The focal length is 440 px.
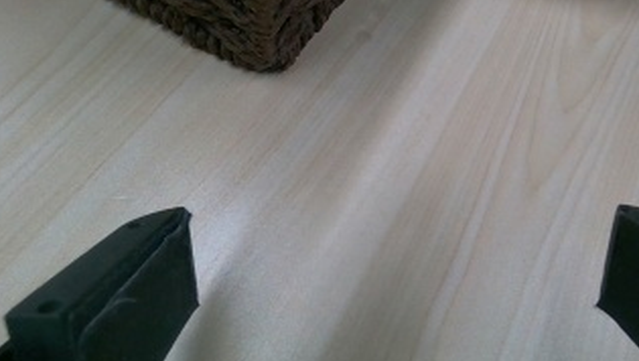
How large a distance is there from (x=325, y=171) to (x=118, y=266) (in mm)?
79

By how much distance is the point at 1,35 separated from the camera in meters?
0.15

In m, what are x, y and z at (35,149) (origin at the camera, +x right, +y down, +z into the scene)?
(-0.080, -0.009, 0.131)

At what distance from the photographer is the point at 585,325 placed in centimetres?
12.7

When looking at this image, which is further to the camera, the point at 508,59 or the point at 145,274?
the point at 508,59

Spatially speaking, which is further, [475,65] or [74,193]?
[475,65]

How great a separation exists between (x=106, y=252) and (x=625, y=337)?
0.14 meters

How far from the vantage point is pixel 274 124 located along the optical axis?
14.4 cm

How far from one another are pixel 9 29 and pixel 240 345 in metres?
0.12

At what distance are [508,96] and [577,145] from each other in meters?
0.03

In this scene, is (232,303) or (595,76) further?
(595,76)

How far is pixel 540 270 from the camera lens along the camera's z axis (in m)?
0.13

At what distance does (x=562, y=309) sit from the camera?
0.13m

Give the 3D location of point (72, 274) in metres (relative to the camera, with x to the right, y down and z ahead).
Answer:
(-0.035, 0.014, 0.066)

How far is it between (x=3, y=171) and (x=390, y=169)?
0.11m

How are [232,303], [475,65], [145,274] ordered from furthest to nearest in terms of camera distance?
[475,65], [232,303], [145,274]

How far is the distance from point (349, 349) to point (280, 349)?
1.8 centimetres

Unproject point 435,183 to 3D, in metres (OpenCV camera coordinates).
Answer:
(0.038, 0.001, 0.142)

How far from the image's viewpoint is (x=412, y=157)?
0.14m

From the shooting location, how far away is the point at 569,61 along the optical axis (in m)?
0.17

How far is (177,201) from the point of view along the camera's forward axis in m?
0.13

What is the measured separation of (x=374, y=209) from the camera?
13.5cm

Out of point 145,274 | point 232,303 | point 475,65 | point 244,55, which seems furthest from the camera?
point 475,65
